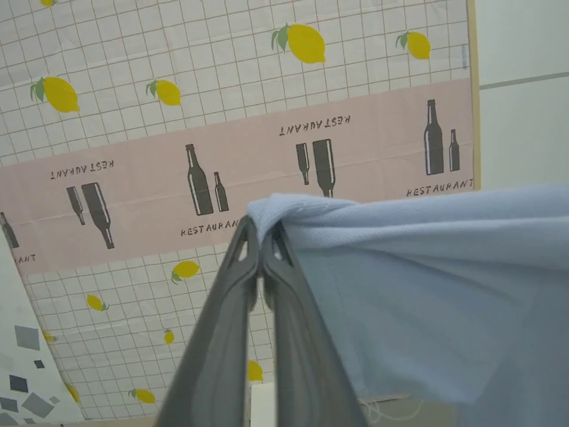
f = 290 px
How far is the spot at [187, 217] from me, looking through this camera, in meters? It's roughly 0.712 meters from the lens.
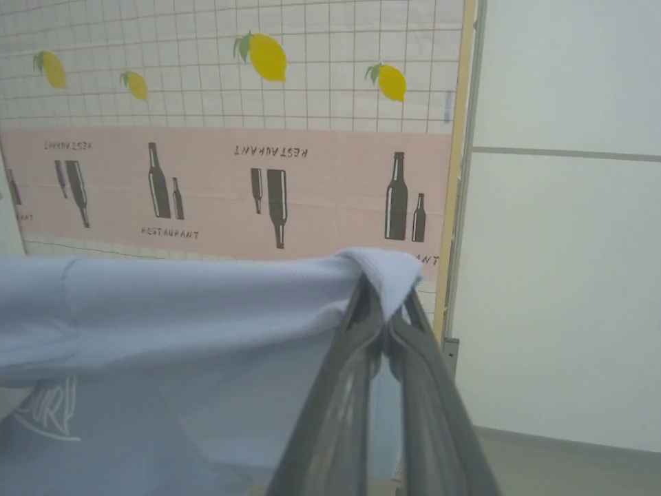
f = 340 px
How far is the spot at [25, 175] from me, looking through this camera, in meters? It's roughly 0.943 meters from the lens.
